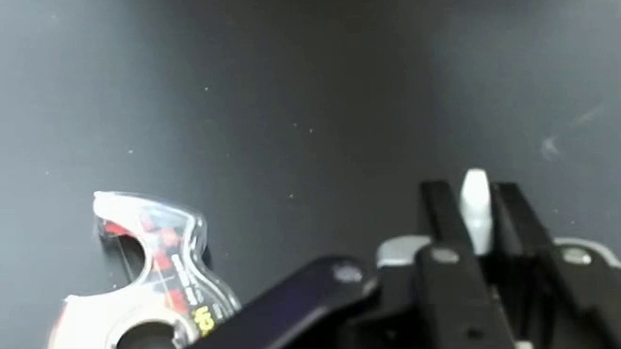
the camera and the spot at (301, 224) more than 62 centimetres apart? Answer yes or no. No
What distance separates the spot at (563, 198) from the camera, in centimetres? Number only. 31.5
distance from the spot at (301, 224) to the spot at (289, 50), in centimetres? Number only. 9.3
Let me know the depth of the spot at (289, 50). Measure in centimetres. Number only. 33.2
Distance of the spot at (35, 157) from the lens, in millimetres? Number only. 280
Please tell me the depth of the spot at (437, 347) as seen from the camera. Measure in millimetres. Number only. 94
